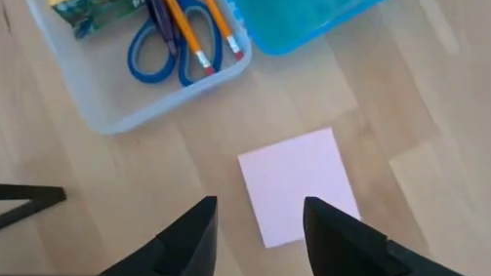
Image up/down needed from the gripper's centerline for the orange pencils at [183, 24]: up
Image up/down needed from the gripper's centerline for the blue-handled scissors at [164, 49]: up
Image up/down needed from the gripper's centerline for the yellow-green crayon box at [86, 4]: up
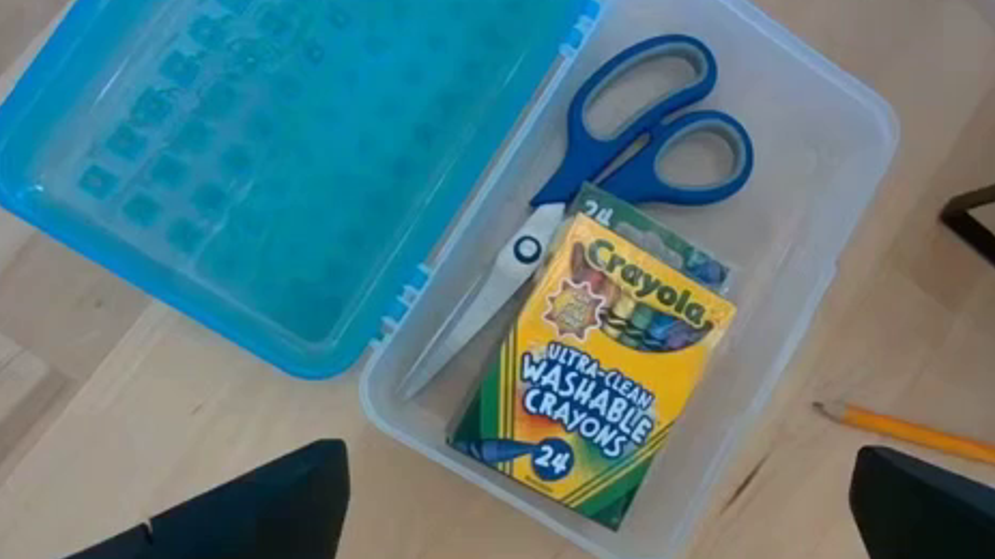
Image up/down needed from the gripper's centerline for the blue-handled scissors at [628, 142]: up
